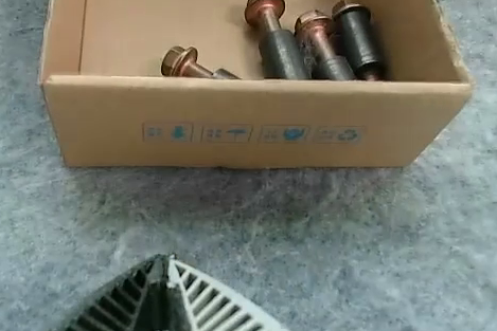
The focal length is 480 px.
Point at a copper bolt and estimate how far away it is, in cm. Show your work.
Location: (265, 7)
Endpoints: (246, 5), (282, 14)
Apparent size = √((282 - 246)² + (14 - 5)²) = 37 px
True size ≈ 1.9 cm
Depth = focal length · true size / apparent size = 480 · 1.9 / 37 = 24.6 cm
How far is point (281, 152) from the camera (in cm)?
19.6
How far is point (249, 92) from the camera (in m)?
0.163
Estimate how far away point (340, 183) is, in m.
0.204
